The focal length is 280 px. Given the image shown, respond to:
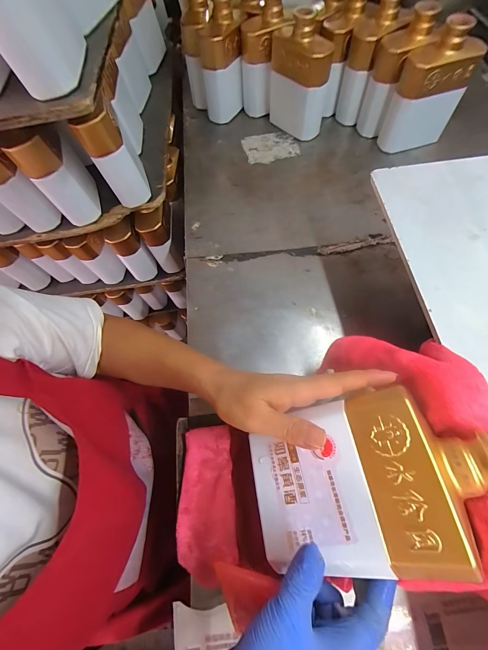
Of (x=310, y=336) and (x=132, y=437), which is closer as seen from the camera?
(x=132, y=437)

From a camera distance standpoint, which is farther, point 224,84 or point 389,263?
point 224,84

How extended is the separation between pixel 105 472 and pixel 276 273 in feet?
1.064

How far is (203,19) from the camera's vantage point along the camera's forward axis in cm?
50.1

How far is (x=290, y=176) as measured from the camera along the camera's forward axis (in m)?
0.511

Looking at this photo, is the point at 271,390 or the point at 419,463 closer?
the point at 419,463

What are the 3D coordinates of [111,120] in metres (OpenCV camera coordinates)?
(-0.181, -0.279, 0.378)

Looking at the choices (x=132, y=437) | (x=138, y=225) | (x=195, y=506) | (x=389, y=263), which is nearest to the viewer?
(x=195, y=506)

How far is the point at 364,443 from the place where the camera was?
0.194m

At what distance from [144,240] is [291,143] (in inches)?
13.60

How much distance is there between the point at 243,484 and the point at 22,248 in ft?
2.075

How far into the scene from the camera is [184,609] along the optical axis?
0.259m

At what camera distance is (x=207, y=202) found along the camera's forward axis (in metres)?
0.489

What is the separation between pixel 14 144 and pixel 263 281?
0.387 metres

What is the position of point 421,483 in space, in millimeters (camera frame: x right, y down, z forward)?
(109, 98, 170)

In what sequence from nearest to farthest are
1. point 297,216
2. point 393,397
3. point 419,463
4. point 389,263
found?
point 419,463, point 393,397, point 389,263, point 297,216

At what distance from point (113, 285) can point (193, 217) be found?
0.292m

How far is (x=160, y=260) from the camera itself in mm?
597

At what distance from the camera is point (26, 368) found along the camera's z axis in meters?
0.242

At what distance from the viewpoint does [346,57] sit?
46.6cm

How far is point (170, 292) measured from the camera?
719 mm

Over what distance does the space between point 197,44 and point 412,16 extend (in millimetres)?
358

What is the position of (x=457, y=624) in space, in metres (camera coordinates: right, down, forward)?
(0.192, 0.270, 0.250)
